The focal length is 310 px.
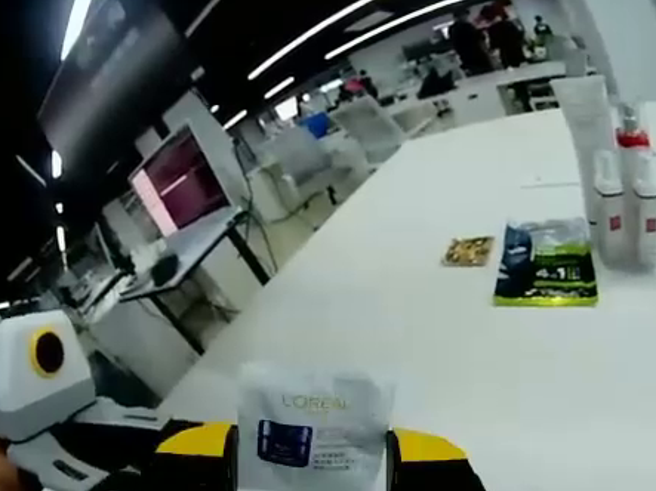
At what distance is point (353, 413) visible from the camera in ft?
0.370

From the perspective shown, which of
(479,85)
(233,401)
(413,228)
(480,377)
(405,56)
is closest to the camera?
(480,377)

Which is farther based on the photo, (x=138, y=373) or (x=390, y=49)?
(x=390, y=49)

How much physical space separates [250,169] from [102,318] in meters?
2.866

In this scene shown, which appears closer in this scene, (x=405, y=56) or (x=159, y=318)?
(x=159, y=318)

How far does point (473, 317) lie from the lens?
28.6 cm

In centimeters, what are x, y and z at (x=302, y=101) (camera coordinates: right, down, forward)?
(-40.1, -259.9, 518.2)

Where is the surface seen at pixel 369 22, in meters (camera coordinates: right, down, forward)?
(0.798, -3.947, 4.462)

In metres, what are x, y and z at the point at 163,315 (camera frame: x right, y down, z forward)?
(-0.854, 0.350, 1.442)

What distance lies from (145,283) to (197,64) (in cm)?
45.5

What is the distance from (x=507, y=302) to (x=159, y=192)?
805 millimetres

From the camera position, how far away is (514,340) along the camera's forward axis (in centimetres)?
23.6

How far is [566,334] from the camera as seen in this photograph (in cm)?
20.7

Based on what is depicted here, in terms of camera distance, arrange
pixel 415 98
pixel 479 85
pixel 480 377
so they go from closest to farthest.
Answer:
pixel 480 377
pixel 479 85
pixel 415 98

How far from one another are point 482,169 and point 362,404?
0.612 meters

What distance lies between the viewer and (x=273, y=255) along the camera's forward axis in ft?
9.510

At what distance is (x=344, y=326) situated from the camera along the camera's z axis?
37.5cm

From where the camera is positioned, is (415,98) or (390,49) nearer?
(415,98)

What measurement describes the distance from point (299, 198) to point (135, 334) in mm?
1705

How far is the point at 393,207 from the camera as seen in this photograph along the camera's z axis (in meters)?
0.626

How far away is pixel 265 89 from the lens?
16.538 ft

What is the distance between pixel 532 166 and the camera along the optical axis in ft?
1.627

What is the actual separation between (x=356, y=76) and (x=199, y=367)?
570.5 cm
